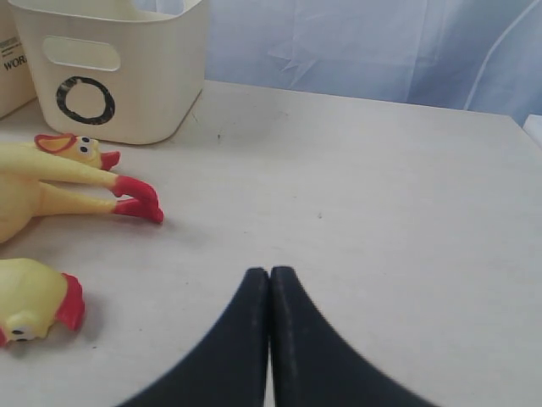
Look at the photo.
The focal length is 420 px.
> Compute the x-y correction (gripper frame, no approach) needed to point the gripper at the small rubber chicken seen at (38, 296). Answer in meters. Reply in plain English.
The alignment correction needed for the small rubber chicken seen at (38, 296) in the end effector's frame is 0.148 meters left and 0.090 meters down.
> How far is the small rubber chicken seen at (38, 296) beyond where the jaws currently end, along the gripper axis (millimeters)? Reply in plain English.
The approach-axis offset between the TCP and the small rubber chicken seen at (38, 296) is 131 millimeters.
